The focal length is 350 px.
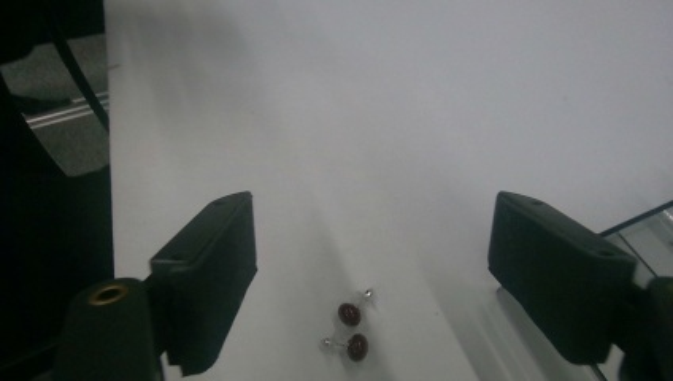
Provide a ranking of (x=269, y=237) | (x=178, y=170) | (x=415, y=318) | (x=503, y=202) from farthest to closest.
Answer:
(x=178, y=170) → (x=269, y=237) → (x=415, y=318) → (x=503, y=202)

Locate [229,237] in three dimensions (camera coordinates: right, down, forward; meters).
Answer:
(-0.025, 0.011, 0.080)

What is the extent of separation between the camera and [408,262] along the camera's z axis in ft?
0.58

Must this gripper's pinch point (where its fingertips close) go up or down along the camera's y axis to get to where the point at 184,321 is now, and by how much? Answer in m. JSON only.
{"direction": "down", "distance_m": 0.019}

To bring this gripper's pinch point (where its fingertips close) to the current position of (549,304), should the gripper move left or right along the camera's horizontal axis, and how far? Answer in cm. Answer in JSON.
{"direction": "right", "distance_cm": 4.1}

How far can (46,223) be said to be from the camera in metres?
0.26

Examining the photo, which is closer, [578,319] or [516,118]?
[578,319]

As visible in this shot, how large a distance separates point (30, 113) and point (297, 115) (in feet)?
4.20

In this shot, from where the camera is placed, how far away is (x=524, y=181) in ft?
0.66

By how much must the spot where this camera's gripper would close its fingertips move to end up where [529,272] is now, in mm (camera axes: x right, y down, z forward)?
(39, 14, -27)

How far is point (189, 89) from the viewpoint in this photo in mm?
239

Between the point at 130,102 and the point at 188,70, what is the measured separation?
1.76 inches

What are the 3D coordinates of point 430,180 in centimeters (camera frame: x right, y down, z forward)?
(5.5, -0.6, 20.1)

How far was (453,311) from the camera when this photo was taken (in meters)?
0.16

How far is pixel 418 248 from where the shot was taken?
180mm

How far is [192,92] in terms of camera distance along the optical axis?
237 mm

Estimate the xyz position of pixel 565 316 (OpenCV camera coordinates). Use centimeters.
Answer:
(5.0, 2.8, 7.4)

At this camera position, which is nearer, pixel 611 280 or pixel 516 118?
pixel 611 280

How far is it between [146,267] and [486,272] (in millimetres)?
172

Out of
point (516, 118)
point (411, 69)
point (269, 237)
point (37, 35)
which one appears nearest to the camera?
point (269, 237)

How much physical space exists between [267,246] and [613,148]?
0.713 ft

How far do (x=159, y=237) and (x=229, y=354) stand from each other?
7.3cm

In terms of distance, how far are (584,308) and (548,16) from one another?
0.30 metres

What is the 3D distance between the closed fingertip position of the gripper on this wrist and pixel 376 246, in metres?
0.07

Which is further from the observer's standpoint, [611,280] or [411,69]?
[411,69]

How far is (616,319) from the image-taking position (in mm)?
68

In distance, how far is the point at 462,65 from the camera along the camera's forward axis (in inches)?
9.88
